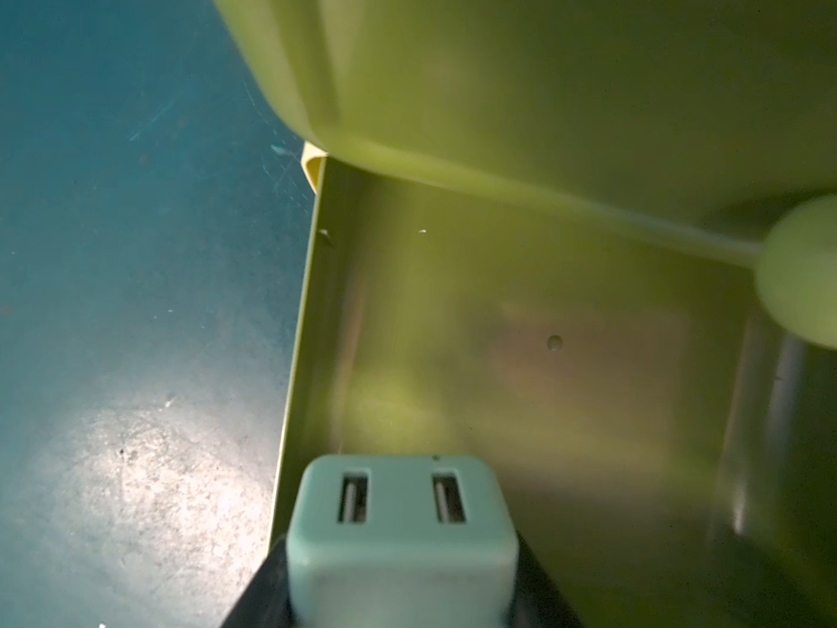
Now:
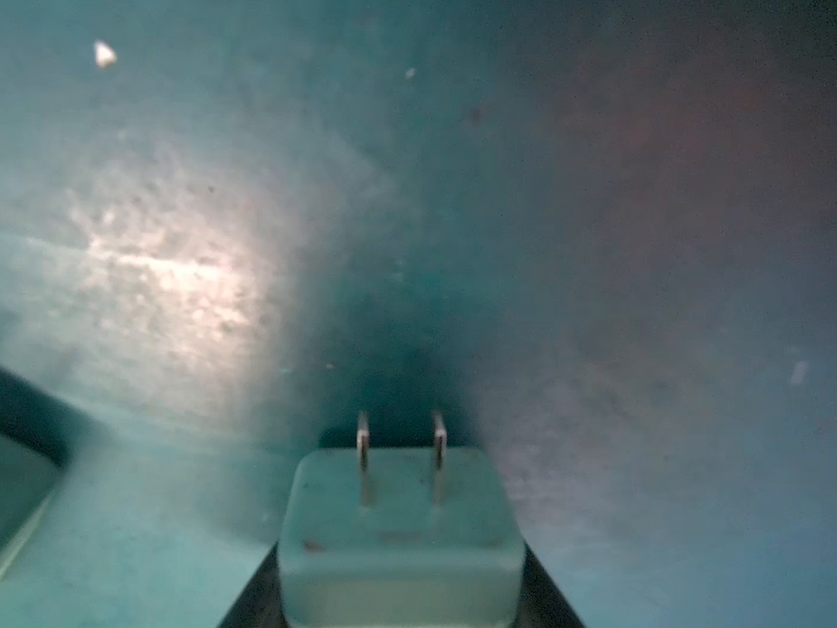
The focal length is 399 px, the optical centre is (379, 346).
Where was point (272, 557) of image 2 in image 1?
on the gripper
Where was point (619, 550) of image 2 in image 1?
out of view
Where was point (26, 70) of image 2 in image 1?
out of view
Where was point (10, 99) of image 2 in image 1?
out of view
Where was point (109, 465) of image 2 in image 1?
out of view
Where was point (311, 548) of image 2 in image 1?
moved
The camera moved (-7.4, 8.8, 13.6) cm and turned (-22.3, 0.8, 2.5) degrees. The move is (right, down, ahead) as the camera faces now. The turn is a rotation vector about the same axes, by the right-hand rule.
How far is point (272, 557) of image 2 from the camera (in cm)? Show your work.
In image 1: it moves with the camera, so can't triangulate
Depth by eye ≈ 8.0 cm
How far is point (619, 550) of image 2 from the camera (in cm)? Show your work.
In image 1: out of view, so can't triangulate
Depth by eye ≈ 10.8 cm
